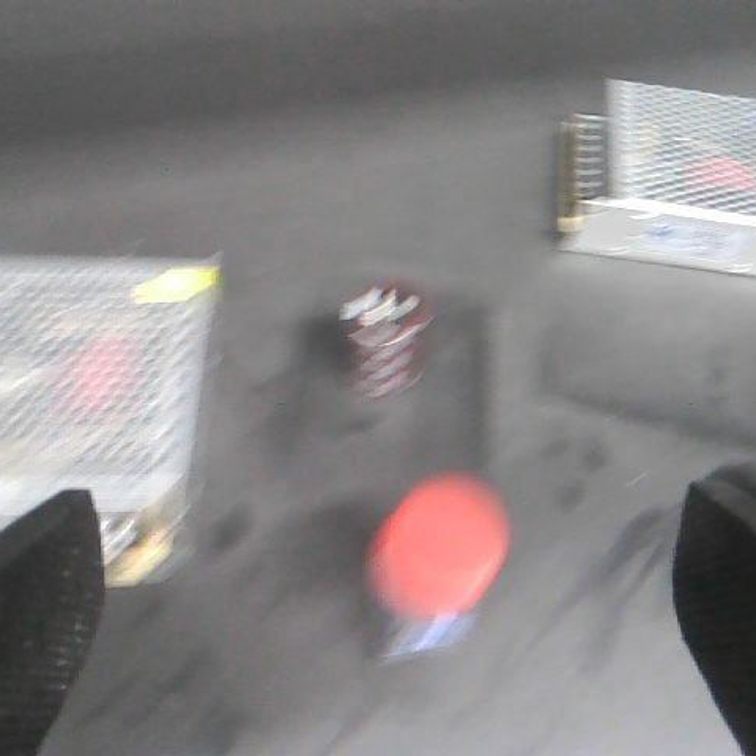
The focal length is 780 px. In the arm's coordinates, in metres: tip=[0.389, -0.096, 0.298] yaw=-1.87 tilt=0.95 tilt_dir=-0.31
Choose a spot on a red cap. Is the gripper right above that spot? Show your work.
Red cap: at (438, 552)
Spot straight below the gripper: (363, 723)
Gap right in the picture: about 0.021 m
Gap up in the picture: about 0.040 m
Picture right, in the arm's axes = (cos(yaw), sin(yaw)) = (cos(-1.87), sin(-1.87)) = (-0.295, -0.956)
Picture up, in the arm's axes = (-sin(yaw), cos(yaw)) = (0.956, -0.295)
Move = gap right * picture right + gap up * picture up = 0.021 * (-0.295, -0.956) + 0.040 * (0.956, -0.295) = (0.032, -0.032) m
Goal = tip + move = (0.389, -0.096) + (0.032, -0.032) = (0.421, -0.128) m
Distance to move = sqrt(0.032^2 + (-0.032)^2) = 0.045 m
Lined up (within 0.02 m)? 0.045 >= 0.02, so no
